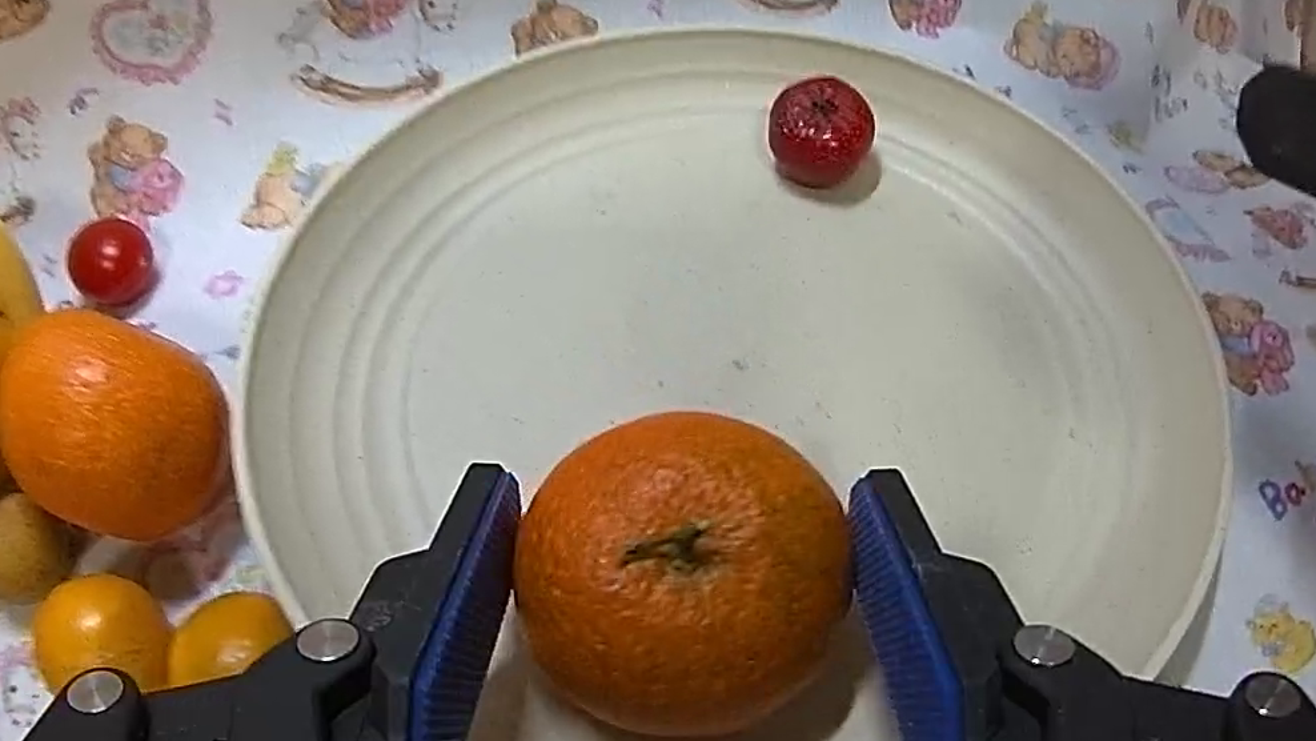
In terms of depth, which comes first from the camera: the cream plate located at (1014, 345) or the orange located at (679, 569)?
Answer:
orange
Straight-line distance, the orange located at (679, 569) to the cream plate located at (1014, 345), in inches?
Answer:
4.1
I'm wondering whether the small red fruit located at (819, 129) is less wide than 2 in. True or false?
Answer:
true
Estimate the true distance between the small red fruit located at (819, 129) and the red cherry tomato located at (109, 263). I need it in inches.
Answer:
7.3
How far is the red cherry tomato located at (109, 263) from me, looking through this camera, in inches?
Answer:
6.9
